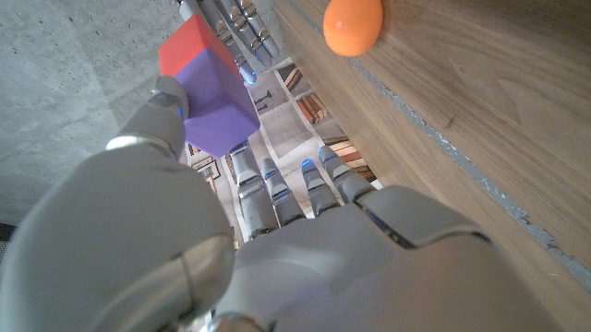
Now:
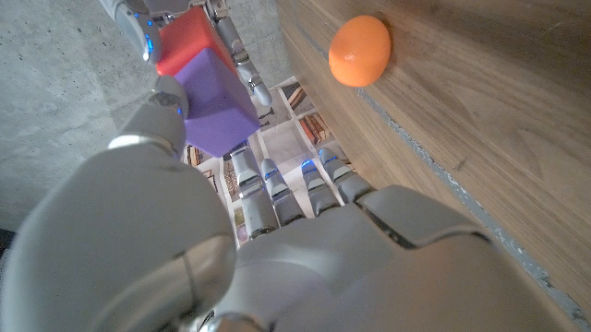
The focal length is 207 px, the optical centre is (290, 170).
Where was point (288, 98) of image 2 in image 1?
[284, 80]
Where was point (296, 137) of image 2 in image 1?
[295, 118]
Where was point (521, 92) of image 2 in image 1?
[500, 43]
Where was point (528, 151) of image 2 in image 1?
[508, 99]
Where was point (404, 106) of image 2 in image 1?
[397, 73]
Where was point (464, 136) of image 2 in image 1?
[452, 94]
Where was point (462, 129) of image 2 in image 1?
[450, 87]
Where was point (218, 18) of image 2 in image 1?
out of view
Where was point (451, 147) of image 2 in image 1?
[441, 106]
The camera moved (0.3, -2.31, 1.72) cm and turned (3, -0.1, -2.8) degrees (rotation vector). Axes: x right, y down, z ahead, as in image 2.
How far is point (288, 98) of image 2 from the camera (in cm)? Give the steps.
Same point in image 1: (284, 80)
Lens distortion: small, but non-square pixels can throw off triangulation
Depth ≈ 84.9 cm
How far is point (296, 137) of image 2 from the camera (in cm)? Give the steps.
Same point in image 1: (295, 118)
Lens distortion: small
Without the rotation = (295, 118) rotated by (-3, 0.1, 2.8) degrees = (298, 130)
Disparity in y = 130 - 137 = -7 px, too small to triangulate
Depth ≈ 71.9 cm
